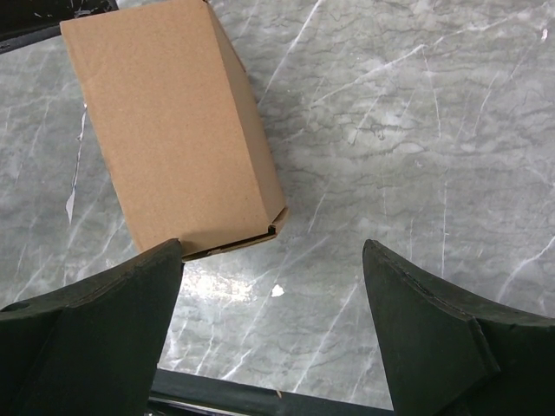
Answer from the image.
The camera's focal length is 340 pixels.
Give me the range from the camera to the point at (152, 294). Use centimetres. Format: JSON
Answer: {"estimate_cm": 12}
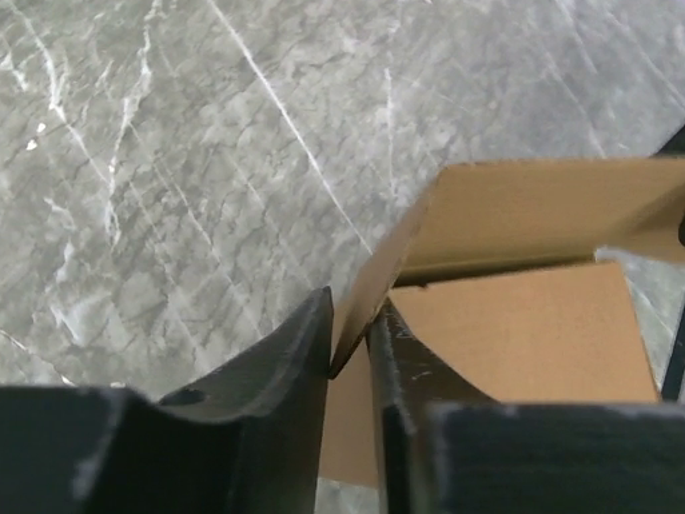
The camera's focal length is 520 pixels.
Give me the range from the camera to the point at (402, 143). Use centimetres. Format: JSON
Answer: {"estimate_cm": 32}
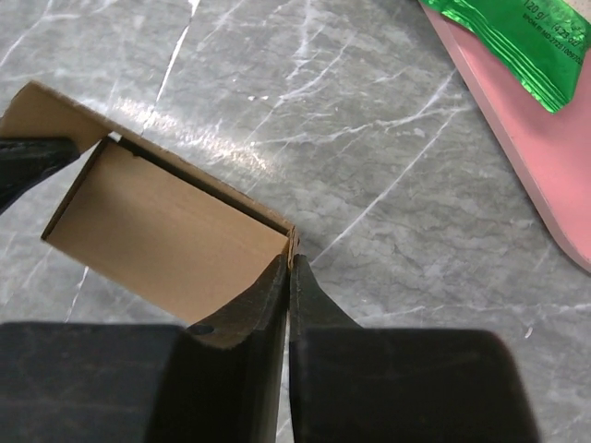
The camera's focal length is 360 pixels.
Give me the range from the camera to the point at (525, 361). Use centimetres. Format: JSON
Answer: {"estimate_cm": 28}
